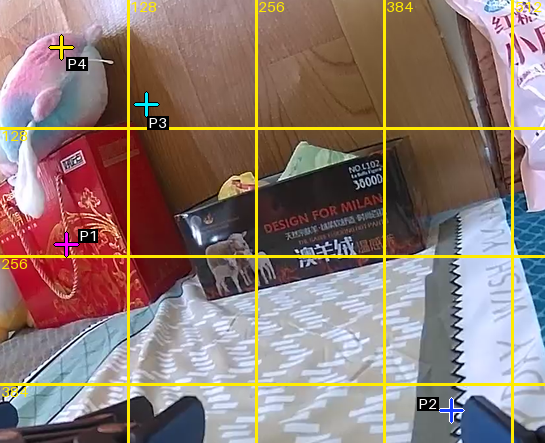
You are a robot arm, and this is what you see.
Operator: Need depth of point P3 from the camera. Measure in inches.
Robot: 22 in.
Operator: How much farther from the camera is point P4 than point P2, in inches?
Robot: 12 in.
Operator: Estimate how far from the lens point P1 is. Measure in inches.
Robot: 21 in.
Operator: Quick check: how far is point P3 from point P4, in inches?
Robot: 5 in.
